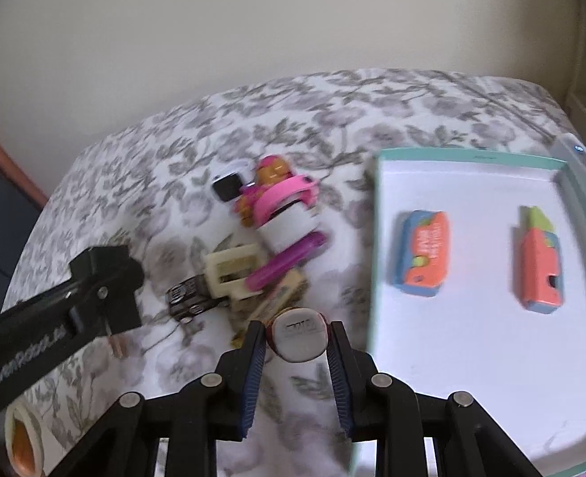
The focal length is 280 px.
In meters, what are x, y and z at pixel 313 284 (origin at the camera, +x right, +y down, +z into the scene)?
(0.017, 0.038, 0.228)

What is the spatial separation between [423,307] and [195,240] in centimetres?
23.9

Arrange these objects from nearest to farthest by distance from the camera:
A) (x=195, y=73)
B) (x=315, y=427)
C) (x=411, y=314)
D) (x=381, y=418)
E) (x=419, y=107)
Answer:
(x=381, y=418)
(x=315, y=427)
(x=411, y=314)
(x=419, y=107)
(x=195, y=73)

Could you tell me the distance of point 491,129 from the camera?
0.865ft

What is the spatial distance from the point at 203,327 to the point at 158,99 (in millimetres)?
570

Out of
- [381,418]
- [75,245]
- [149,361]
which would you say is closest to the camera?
[381,418]

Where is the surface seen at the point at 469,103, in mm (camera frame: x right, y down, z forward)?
(249, -197, 298)

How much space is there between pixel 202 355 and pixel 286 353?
160 millimetres

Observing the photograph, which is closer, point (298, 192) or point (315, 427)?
point (315, 427)

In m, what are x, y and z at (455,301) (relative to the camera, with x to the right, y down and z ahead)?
(0.124, 0.046, 0.180)

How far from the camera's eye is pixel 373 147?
0.29 meters

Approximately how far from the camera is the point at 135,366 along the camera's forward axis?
0.751 feet

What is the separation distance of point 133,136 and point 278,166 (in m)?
0.49

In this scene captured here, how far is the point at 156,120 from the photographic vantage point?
0.54 metres

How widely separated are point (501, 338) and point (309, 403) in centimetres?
15.5

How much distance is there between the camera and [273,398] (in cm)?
18.5

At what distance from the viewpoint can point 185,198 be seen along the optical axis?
1.118ft

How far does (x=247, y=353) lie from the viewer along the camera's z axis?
0.09 m

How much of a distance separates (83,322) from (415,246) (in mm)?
207

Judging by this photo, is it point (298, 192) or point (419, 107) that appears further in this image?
point (419, 107)

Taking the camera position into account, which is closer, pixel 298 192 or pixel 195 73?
pixel 298 192

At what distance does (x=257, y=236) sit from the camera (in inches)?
10.68

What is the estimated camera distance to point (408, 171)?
25.8 centimetres
